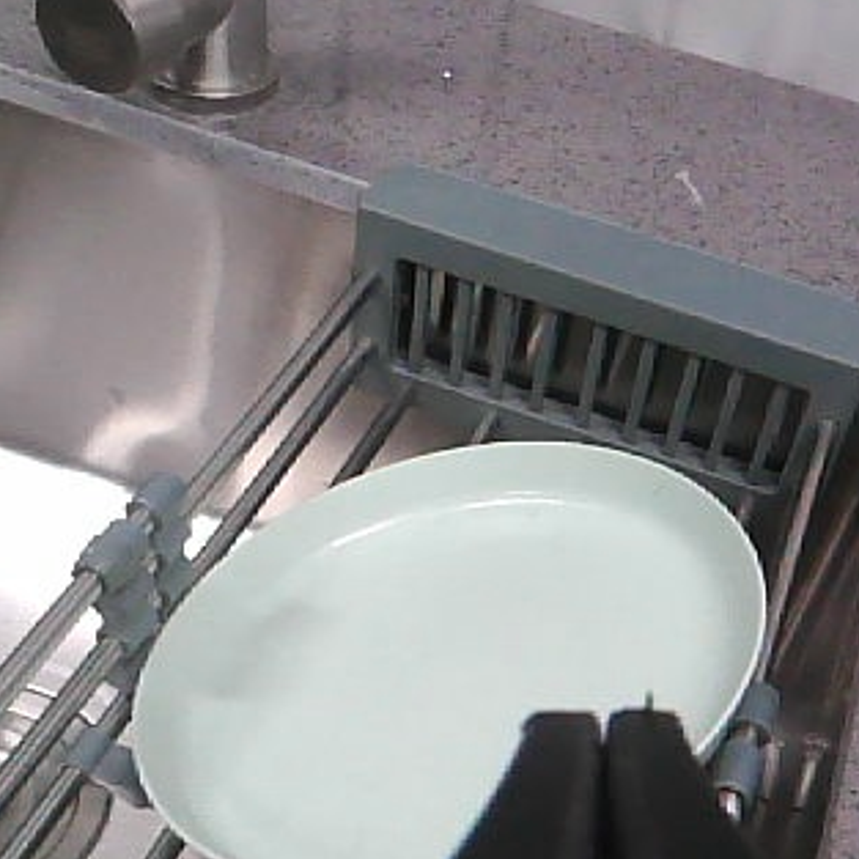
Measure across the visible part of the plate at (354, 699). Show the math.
Physical size ≈ 18.3 cm
Opposite edges: (151, 799), (731, 517)
Size in the image = √((731 - 151)² + (799 - 517)²) = 645 px
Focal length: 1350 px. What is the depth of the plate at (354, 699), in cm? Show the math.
Distance = focal length × physical size / size in the image = 1350 × 18.3 / 645 = 38.3 cm
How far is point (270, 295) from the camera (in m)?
0.544
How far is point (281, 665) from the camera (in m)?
0.420
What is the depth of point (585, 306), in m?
0.488
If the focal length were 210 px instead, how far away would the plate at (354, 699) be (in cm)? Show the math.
Distance = focal length × physical size / size in the image = 210 × 18.3 / 645 = 6.0 cm
